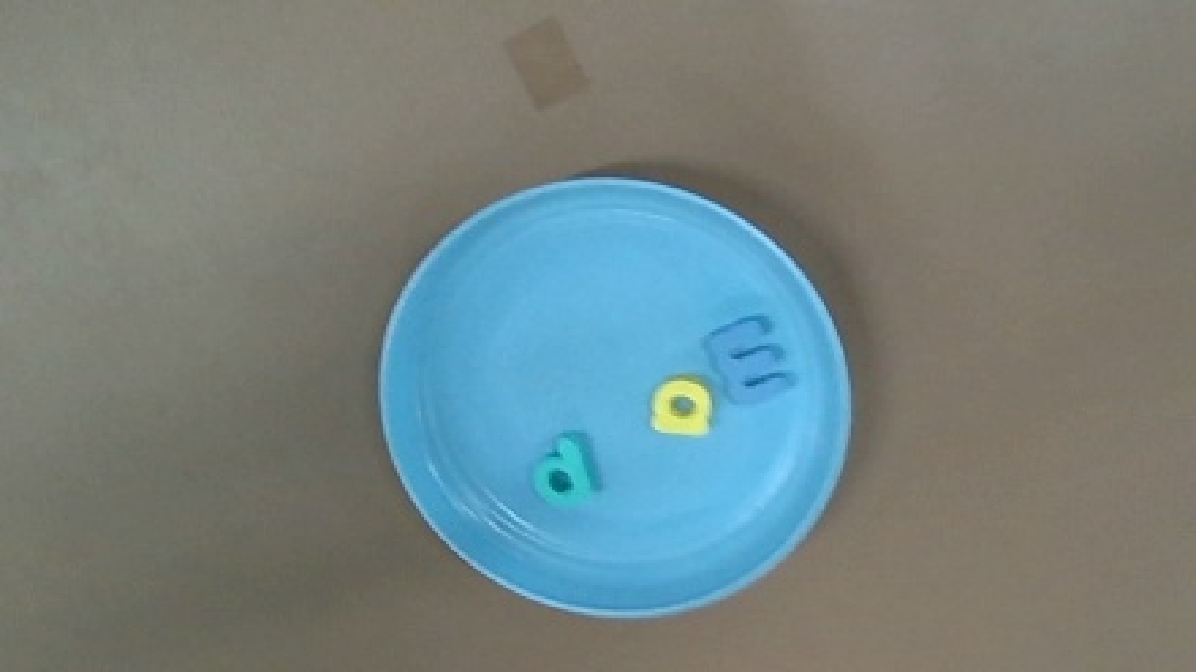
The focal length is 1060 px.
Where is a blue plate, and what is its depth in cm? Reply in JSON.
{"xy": [621, 409], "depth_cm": 46.6}
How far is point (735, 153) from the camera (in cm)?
42.9
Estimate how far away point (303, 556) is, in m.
0.497
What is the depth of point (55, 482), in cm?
48.4
